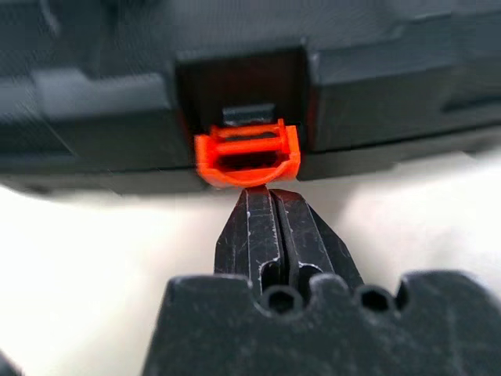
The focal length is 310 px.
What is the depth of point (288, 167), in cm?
8.3
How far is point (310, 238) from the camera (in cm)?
6.7
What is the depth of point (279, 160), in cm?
8.5
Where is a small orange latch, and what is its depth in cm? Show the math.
Location: (246, 153)
Edge pixels: (196, 161), (299, 148)
Apparent span = sqrt((299 - 196)^2 + (161 - 148)^2) = 104 px
Actual span: about 2.6 cm
Depth = focal length * actual span / apparent span = 310 * 2.6 / 104 = 7.8 cm
